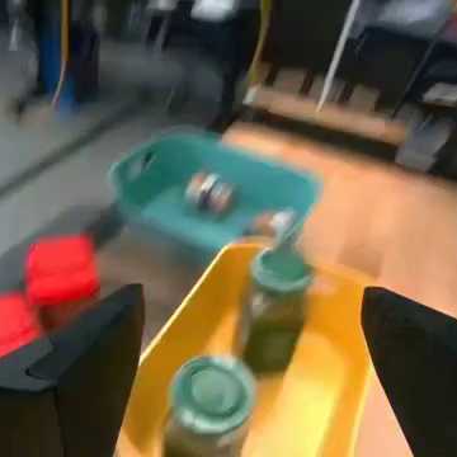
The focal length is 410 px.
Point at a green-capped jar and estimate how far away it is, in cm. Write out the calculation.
Location: (215, 381)
Endpoints: (170, 406), (253, 406)
Size in pixels = 253 - 170 = 83 px
Physical size ≈ 4.4 cm
Distance from the camera = focal length · physical size / size in pixels = 410 · 4.4 / 83 = 21.7 cm
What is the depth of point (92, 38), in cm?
267.0
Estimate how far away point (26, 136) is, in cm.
239.7
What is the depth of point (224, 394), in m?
0.221
